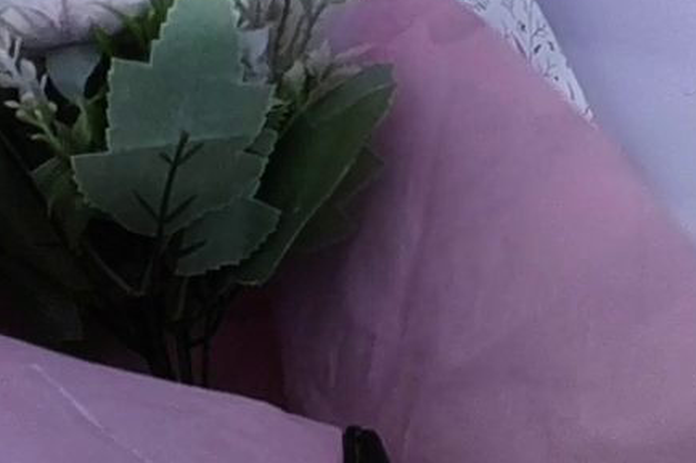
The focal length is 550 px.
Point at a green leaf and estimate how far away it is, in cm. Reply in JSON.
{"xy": [229, 233], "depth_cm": 13.6}
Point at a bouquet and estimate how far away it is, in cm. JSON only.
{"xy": [155, 126], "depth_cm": 11.6}
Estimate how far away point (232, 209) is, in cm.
13.3
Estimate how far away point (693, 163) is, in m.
0.597
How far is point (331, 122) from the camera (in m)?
0.138
